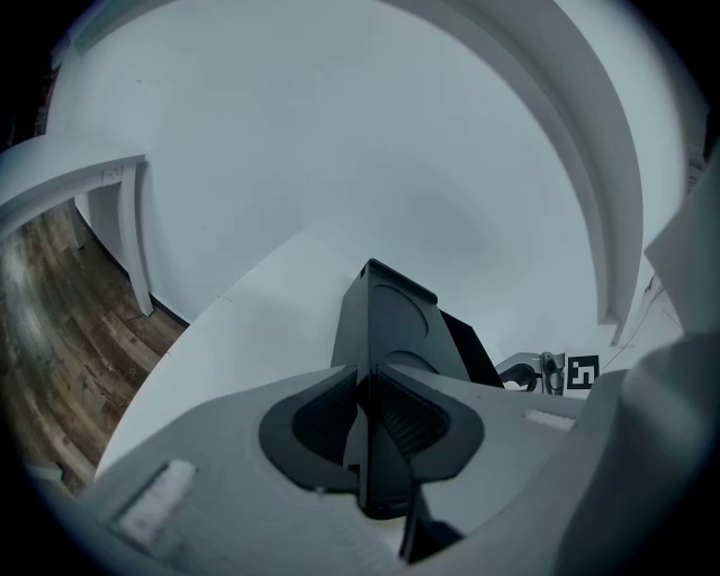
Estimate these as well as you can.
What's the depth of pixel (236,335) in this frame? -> 134 mm
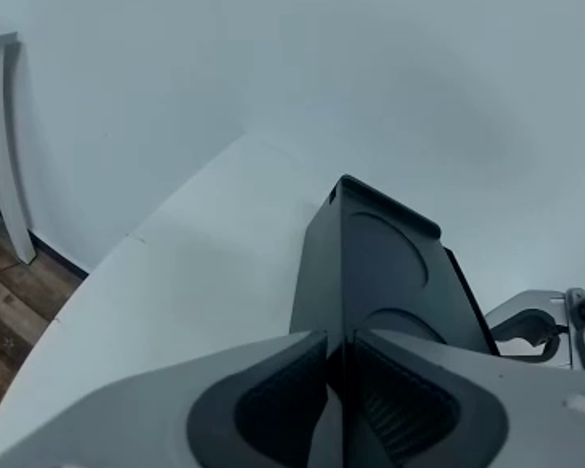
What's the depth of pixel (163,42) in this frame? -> 291 mm
